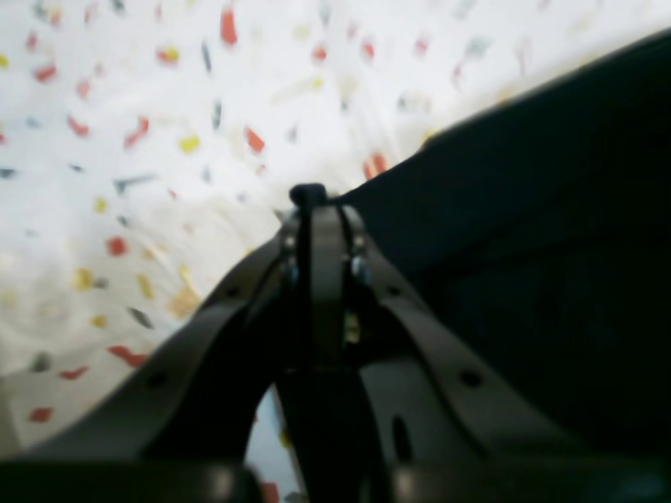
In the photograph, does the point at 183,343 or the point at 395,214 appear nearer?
the point at 183,343

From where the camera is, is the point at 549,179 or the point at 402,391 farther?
the point at 549,179

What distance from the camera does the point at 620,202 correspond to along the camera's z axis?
182 millimetres

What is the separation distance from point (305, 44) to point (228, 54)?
40mm

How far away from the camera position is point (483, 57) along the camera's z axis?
18.8 centimetres

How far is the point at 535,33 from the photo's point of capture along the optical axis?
0.617 feet

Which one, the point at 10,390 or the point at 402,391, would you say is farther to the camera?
the point at 10,390

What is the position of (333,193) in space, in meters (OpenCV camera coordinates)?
(-0.001, -0.028, 0.187)

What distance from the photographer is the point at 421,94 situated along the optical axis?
0.189 m

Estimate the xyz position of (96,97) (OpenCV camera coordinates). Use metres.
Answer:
(-0.128, -0.083, 0.197)

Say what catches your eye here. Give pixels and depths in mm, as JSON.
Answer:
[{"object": "flecked cover", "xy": [93, 154], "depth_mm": 197}, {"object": "dark fabric", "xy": [563, 230], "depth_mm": 183}]

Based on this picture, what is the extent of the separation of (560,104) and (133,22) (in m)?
0.220

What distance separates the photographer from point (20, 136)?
0.653 ft

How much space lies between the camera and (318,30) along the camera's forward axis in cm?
19.0

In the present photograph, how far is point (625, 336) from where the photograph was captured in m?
0.176

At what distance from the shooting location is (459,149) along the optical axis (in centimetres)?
18.2

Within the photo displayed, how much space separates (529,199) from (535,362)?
74mm

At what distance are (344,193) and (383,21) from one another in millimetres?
89
